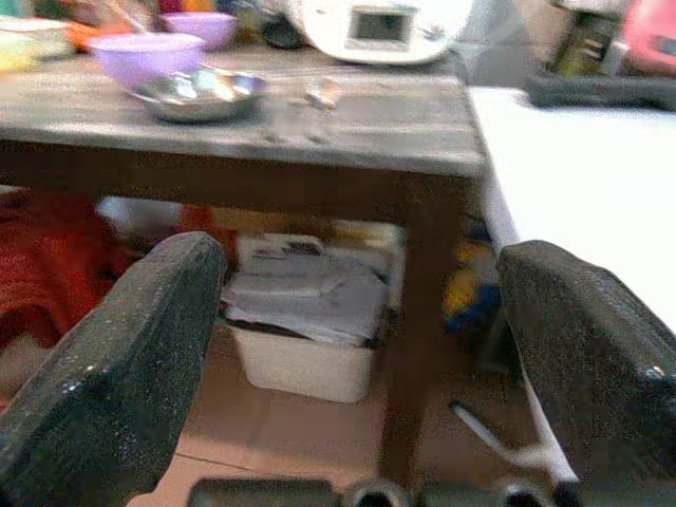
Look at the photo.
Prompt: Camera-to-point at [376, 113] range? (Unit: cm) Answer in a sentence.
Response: The distance between the lens and the point at [376, 113] is 52.7 cm.

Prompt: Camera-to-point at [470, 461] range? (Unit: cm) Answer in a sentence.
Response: The distance between the lens and the point at [470, 461] is 89.6 cm.

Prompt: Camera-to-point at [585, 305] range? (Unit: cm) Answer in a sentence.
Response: The distance between the lens and the point at [585, 305] is 7.1 cm.

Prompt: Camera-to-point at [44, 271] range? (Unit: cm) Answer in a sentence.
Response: The distance between the lens and the point at [44, 271] is 81.0 cm.

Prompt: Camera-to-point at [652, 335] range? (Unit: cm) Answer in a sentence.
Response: The distance between the lens and the point at [652, 335] is 6.3 cm.

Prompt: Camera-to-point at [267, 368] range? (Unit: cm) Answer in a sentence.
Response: The distance between the lens and the point at [267, 368] is 101.6 cm.

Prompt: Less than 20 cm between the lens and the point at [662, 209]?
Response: no

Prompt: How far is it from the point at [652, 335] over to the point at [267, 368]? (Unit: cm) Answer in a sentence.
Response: distance from the point at [652, 335] to the point at [267, 368] is roughly 101.3 cm

